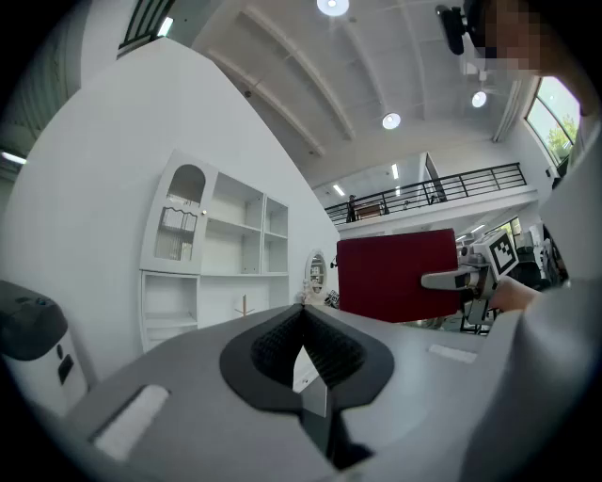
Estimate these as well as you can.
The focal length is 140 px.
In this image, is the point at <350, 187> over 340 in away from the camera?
no
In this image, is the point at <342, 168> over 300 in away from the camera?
no
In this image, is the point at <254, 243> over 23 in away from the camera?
yes
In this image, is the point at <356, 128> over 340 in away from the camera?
no
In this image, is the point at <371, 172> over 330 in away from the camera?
no
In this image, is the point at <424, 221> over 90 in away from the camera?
yes
